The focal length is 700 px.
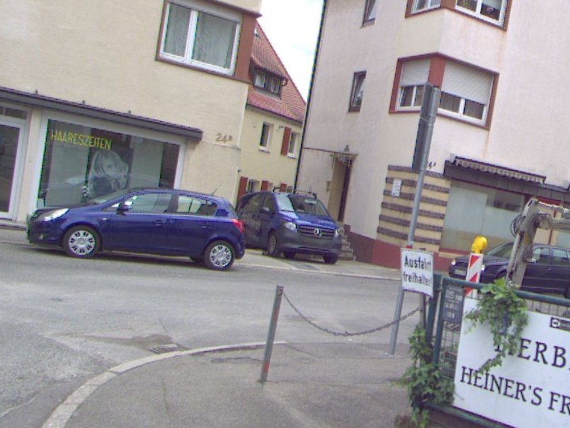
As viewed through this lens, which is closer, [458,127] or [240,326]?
[240,326]

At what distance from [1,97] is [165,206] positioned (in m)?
4.09

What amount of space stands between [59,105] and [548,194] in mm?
14089

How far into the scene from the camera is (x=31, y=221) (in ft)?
46.4

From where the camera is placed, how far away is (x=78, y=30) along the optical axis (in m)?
16.7

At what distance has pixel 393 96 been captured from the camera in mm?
21851

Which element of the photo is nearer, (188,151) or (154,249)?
(154,249)

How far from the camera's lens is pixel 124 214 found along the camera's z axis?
13.8 metres

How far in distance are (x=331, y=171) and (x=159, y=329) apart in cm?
1702

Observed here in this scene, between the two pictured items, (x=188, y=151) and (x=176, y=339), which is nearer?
(x=176, y=339)

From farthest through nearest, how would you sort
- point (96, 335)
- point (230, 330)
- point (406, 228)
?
1. point (406, 228)
2. point (230, 330)
3. point (96, 335)

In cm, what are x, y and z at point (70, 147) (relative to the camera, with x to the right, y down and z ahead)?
(-469, -143, 1720)

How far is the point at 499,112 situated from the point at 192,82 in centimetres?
909

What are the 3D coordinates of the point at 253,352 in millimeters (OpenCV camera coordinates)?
(-330, 1505, 8106)

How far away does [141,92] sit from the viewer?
56.6 feet

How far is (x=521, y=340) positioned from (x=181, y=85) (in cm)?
1487

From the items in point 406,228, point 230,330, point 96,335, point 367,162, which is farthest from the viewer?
point 367,162

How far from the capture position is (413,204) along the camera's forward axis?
787 inches

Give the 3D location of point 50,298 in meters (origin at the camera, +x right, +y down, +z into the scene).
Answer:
(-2.93, 1.07, 9.78)

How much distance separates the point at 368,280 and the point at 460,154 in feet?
17.7

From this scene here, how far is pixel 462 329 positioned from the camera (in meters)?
3.84

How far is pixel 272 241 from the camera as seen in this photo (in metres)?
19.5

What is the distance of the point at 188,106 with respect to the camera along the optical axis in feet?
57.9
